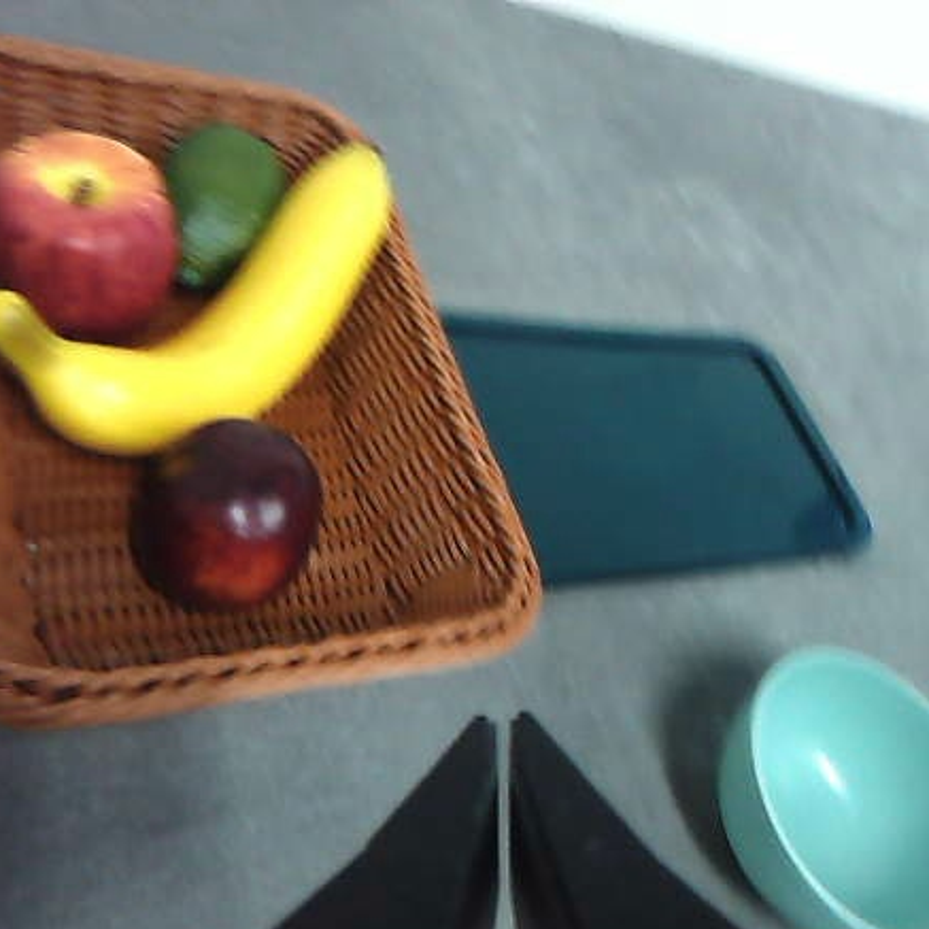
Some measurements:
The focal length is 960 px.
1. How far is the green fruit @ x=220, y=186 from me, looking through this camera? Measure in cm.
39.1 centimeters.
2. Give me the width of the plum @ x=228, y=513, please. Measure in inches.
2.4 inches.
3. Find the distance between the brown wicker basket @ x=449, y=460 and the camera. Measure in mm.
378 millimeters.
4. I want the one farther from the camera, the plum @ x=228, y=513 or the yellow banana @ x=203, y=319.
The yellow banana.
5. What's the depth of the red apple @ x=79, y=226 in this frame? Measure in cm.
33.2 centimeters.
